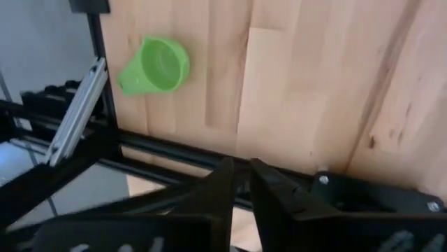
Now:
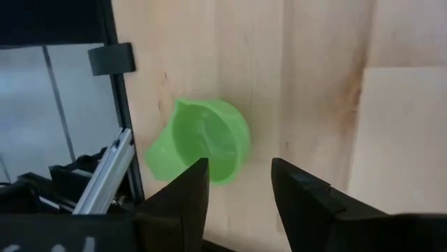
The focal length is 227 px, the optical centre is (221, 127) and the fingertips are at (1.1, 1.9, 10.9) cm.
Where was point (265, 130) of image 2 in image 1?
[198, 60]
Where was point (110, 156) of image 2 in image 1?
[89, 79]
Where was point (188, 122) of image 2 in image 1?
[151, 52]
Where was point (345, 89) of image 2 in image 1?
[240, 39]
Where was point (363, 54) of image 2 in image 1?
[249, 19]
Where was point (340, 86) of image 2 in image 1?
[238, 36]
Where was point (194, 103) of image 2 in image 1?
[156, 39]
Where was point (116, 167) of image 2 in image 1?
[94, 88]
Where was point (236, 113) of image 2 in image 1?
[181, 48]
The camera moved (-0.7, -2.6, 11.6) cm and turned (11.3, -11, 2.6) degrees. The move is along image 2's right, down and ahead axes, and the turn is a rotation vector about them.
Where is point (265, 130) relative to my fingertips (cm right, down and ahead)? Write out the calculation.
In image 1: (198, 60)
Lens distortion: small
Without the rotation = (198, 60) rotated by (-11.3, 11, -2.6) degrees = (240, 107)
Shift in x = 240 - 265 = -25 px
Pixels from centre = 240 - 221 = 19 px
Depth = (focal length · move right - pixels from centre · move ahead) / shift = (227 · (-0.7) - 19 · 11.6) / (-25) = (-158.9 - 220.4) / (-25) = -379.3 / (-25) = 15.2 cm
Right of the camera = (x - centre x) · depth / focal length = (265 - 221) · 15.2 / 227 = 2.9 cm
Down from the camera = (y - centre y) · depth / focal length = (130 - 127) · 15.2 / 227 = 0.2 cm
Offset = (right, down, depth) - fingertips = (2.9, 0.2, 15.2) - (1.1, 1.9, 10.9) = (1.8, -1.7, 4.3) cm
Would the fingertips close on that exact spot? no
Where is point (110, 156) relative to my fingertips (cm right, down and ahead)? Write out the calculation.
In image 1: (89, 79)
Lens distortion: small
Without the rotation = (89, 79) rotated by (-11.3, 11, -2.6) degrees = (143, 131)
Shift in x = 143 - 110 = 33 px
Pixels from centre = 143 - 221 = -78 px
Depth = (focal length · move right - pixels from centre · move ahead) / shift = (227 · (-0.7) - (-78) · 11.6) / 33 = (-158.9 - (-904.8)) / 33 = 745.9 / 33 = 22.6 cm
Right of the camera = (x - centre x) · depth / focal length = (110 - 221) · 22.6 / 227 = -11.1 cm
Down from the camera = (y - centre y) · depth / focal length = (156 - 127) · 22.6 / 227 = 2.9 cm
Offset = (right, down, depth) - fingertips = (-11.1, 2.9, 22.6) - (1.1, 1.9, 10.9) = (-12.2, 1.0, 11.7) cm
Would the fingertips close on that exact spot? no
